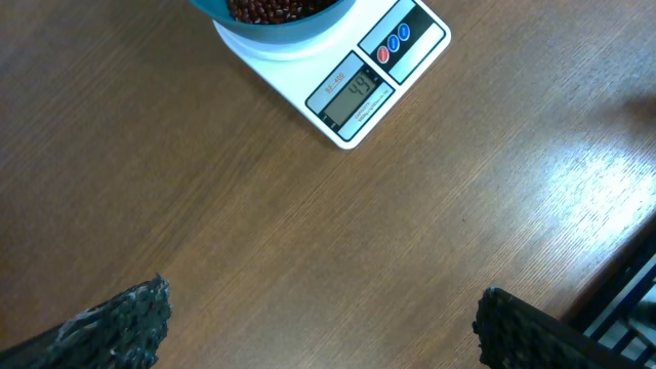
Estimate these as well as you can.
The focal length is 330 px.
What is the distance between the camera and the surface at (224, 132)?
About 0.331m from the camera.
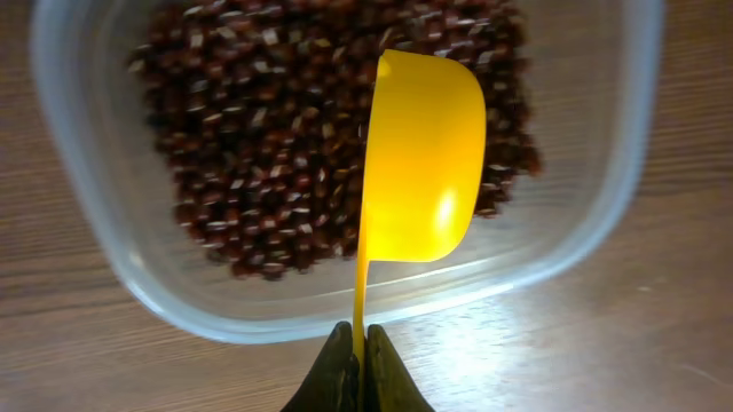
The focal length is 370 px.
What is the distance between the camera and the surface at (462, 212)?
About 0.105m from the camera.
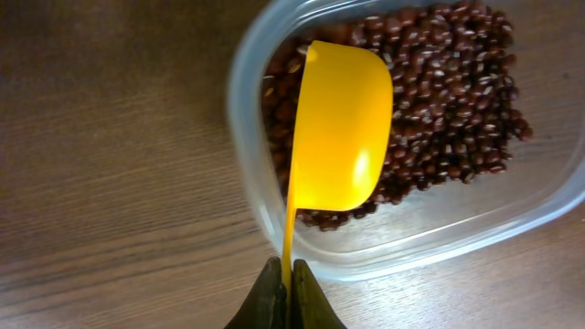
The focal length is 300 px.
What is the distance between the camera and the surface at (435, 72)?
About 0.143m from the camera.
